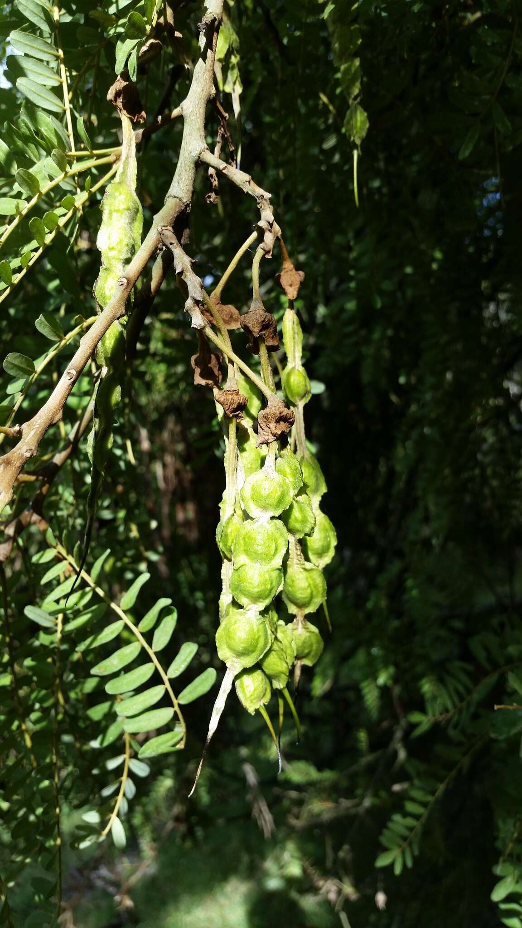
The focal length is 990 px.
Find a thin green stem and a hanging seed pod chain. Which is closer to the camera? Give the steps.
Thin green stem: pixel (122, 787), depth ≈ 34.3 cm
Hanging seed pod chain: pixel (261, 495), depth ≈ 21.5 cm
Comparison: 21.5 < 34.3
Answer: hanging seed pod chain
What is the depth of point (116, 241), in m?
0.221
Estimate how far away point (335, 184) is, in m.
0.430
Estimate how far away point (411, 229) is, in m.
0.443
